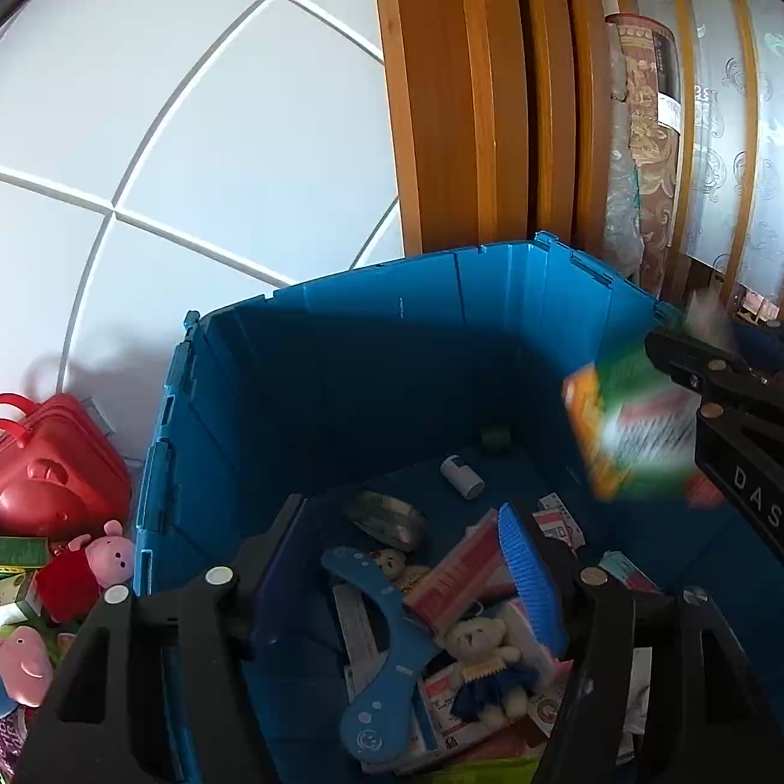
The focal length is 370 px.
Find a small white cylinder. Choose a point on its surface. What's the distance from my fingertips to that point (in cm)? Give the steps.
Where the fingertips would meet: pixel (401, 505), depth ≈ 13.1 cm
Small white cylinder: pixel (461, 475), depth ≈ 48.2 cm
Forward = object depth - fingertip depth = 48.2 - 13.1 = 35.1 cm
Right of the fingertips ≈ 7.8 cm
Down from the fingertips ≈ 5.4 cm
Total distance = sqrt(forward^2 + right^2 + down^2) = sqrt(35.1^2 + 7.8^2 + 5.4^2) = 36.4 cm
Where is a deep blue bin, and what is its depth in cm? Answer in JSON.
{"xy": [343, 374], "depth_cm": 41.4}
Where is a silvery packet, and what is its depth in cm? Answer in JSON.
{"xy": [386, 518], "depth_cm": 41.3}
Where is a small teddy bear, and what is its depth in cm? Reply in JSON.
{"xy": [483, 651], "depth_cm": 26.7}
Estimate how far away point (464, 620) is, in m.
0.297
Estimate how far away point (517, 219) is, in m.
0.563
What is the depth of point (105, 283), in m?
0.396
